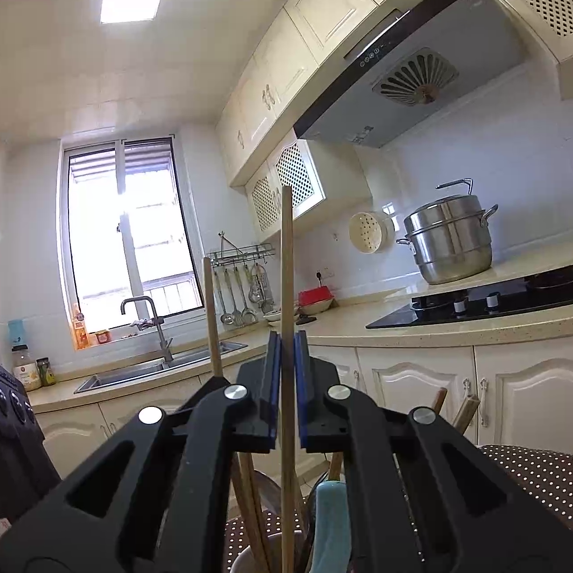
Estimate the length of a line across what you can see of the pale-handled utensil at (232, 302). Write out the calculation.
Physical size ≈ 34.1 cm
Edges: (224, 273), (239, 325)
Size in the image = √((239 - 224)² + (325 - 273)²) = 54 px
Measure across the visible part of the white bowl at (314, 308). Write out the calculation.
Physical size ≈ 20.2 cm
Edges: (301, 312), (331, 303)
Size in the image = √((331 - 301)² + (312 - 303)²) = 31 px
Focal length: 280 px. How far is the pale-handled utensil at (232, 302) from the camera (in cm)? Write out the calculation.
Distance = focal length · physical size / size in the image = 280 · 34.1 / 54 = 176.8 cm
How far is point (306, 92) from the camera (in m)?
1.022
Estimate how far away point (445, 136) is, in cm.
91.7
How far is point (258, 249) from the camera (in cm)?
185.1
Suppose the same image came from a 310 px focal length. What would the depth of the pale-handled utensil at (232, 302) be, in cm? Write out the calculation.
Distance = focal length · physical size / size in the image = 310 · 34.1 / 54 = 195.8 cm
